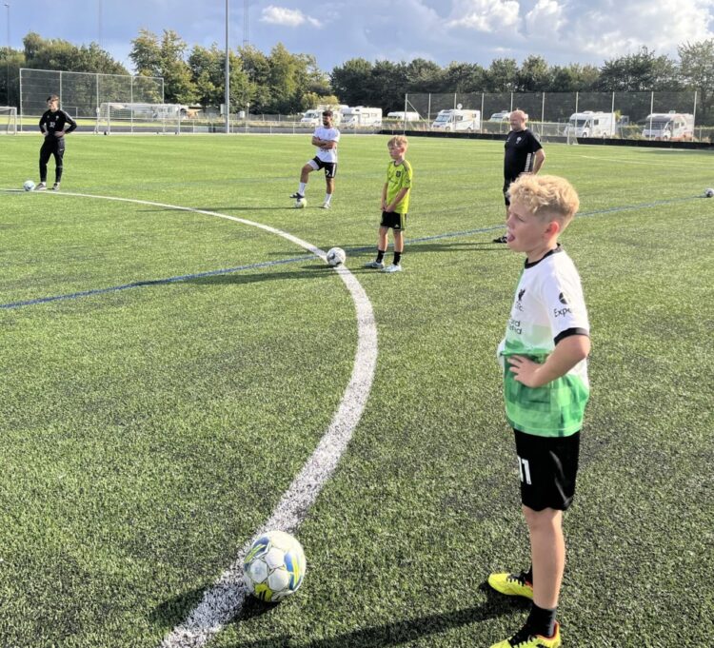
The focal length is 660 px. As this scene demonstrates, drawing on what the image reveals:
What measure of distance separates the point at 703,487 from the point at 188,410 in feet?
9.92

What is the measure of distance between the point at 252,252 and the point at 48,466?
581 cm

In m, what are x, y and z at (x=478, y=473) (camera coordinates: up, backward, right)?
(-0.81, -3.58, 0.66)

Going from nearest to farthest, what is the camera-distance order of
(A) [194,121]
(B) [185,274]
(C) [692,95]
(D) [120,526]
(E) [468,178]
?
(D) [120,526] < (B) [185,274] < (E) [468,178] < (C) [692,95] < (A) [194,121]

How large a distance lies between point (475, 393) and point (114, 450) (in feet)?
7.84

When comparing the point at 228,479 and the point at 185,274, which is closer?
the point at 228,479

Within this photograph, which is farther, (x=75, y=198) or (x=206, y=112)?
(x=206, y=112)

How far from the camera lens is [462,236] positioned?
10703mm

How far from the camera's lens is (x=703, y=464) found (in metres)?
3.70

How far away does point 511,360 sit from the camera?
239 centimetres

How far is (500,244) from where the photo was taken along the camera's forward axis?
10211 mm

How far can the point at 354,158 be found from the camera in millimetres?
27484

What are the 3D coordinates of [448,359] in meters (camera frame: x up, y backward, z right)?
(-0.28, -5.28, 0.73)

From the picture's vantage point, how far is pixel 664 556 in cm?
291

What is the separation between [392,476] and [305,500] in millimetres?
523

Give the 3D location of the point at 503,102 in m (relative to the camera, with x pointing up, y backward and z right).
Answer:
(20.86, -62.06, 13.74)

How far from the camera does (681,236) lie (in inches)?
429

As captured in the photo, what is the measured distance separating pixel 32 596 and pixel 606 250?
886 centimetres

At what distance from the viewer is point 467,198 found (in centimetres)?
1554

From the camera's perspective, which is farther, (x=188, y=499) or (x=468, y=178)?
(x=468, y=178)

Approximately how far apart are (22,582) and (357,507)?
1.48 meters

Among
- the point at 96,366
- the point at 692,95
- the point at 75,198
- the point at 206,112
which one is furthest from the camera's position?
the point at 206,112

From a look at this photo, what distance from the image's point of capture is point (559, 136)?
51.2m
